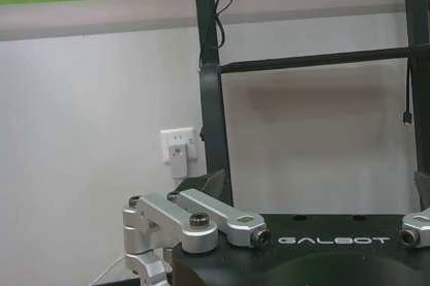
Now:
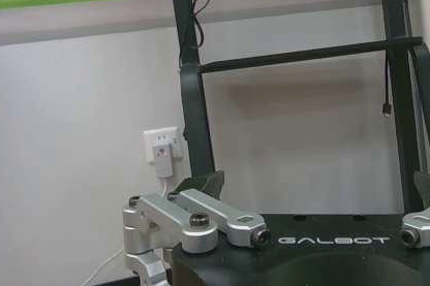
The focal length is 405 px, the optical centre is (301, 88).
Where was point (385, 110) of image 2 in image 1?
[405, 119]
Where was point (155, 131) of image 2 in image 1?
[172, 131]
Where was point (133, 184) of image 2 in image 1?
[147, 184]
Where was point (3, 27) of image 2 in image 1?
[28, 21]
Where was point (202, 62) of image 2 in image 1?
[221, 62]
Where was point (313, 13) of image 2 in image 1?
[335, 18]
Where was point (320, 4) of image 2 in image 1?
[343, 9]
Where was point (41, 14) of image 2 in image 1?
[66, 10]
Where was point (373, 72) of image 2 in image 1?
[395, 80]
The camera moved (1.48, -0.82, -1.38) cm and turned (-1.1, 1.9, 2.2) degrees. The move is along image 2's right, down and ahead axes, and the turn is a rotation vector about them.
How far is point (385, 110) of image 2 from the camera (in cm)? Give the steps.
In image 1: (405, 119)
Lens distortion: small
With the camera's turn undone = (405, 119) rotated by (1.1, -1.9, -2.2) degrees = (392, 107)
Parallax in x = 392 - 385 = 7 px, too small to triangulate
Depth ≈ 100.4 cm
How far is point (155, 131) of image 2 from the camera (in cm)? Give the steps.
In image 1: (172, 131)
Lens distortion: small
With the camera's turn undone = (172, 131) rotated by (1.1, -1.9, -2.2) degrees = (159, 129)
Parallax in x = 159 - 155 = 4 px, too small to triangulate
Depth ≈ 102.9 cm
